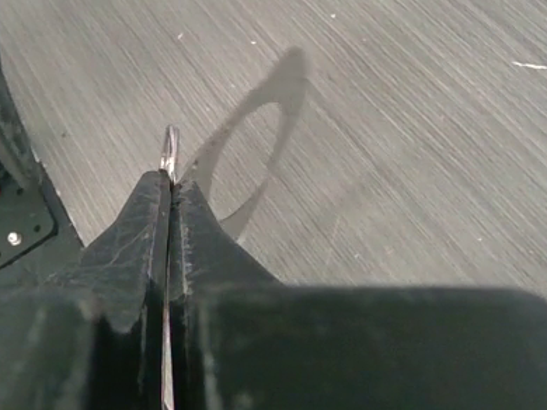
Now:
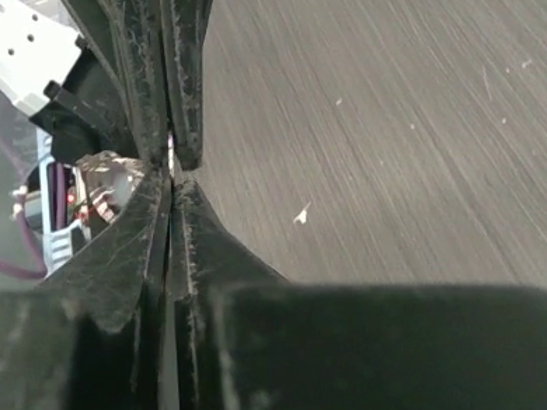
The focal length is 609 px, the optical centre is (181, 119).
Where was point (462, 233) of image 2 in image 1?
[317, 134]
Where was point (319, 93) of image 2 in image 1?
[159, 31]
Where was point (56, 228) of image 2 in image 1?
out of view
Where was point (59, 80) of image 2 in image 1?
out of view
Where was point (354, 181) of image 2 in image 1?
[211, 111]
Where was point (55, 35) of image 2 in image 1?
out of view
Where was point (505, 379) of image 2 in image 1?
on the gripper
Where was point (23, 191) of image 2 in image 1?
out of view
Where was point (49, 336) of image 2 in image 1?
on the gripper
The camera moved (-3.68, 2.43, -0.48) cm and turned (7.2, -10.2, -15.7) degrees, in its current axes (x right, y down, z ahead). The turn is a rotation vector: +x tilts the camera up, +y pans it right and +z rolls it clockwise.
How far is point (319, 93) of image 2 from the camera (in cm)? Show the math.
Match in image 1: (159, 31)
Lens distortion: small
Corrected for the turn = (159, 31) rotated by (-7.2, 10.2, 15.7) degrees = (281, 119)
Parallax in x = 281 - 319 = -38 px
Pixels from centre = 281 - 181 = 100 px
Depth = (focal length * move right - pixels from centre * move ahead) / parallax = (609 * (-3.68) - 100 * (-0.48)) / (-38) = (-2241.12 - (-48)) / (-38) = -2193.12 / (-38) = 57.7 cm
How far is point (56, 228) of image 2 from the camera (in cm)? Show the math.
Match in image 1: out of view, so can't triangulate
Depth by eye ~ 55.7 cm
